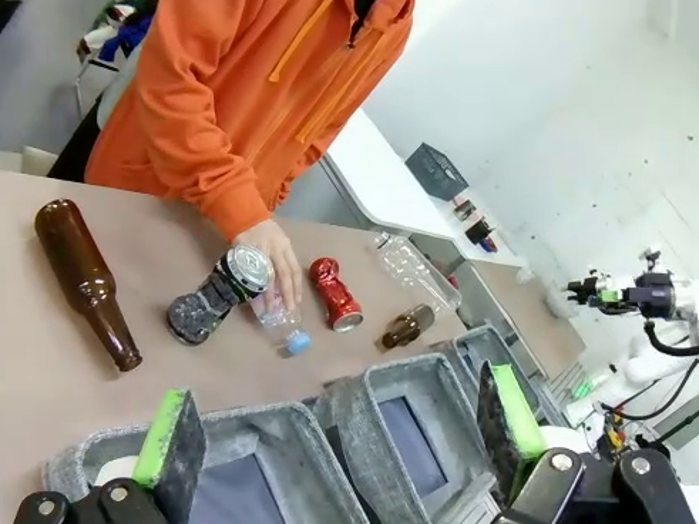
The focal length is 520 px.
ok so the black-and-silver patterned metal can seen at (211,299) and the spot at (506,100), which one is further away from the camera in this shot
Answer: the spot at (506,100)
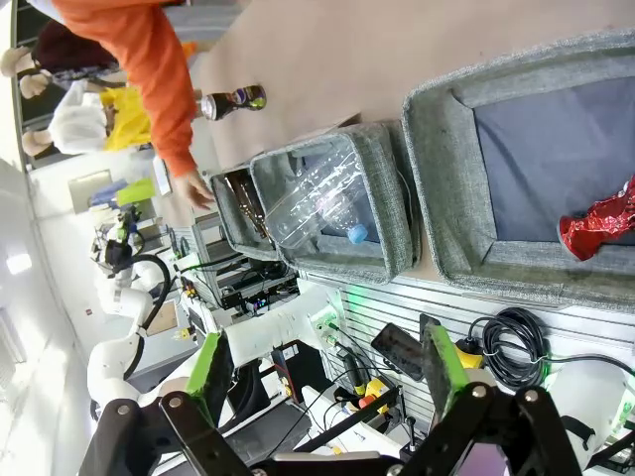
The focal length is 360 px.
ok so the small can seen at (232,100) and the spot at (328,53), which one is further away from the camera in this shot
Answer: the small can seen at (232,100)
